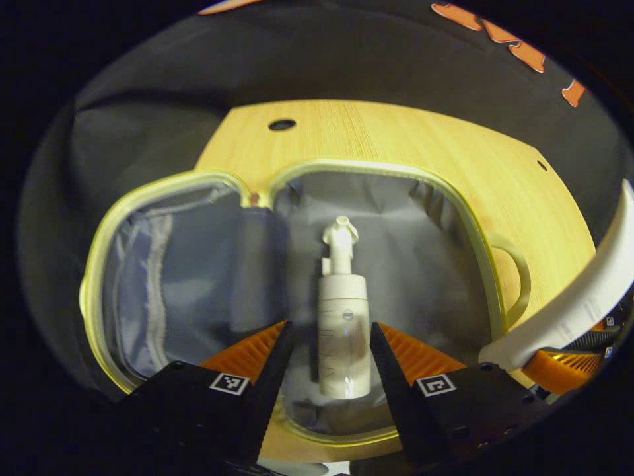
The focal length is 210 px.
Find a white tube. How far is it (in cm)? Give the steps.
Pixel: (343, 296)
Edges: (319, 307), (367, 307)
Apparent span = 367 - 319 = 48 px
Physical span: about 3.9 cm
Depth = focal length * physical span / apparent span = 210 * 3.9 / 48 = 17.1 cm
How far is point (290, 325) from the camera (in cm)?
14.4
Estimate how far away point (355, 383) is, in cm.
12.8
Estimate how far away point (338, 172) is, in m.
0.22
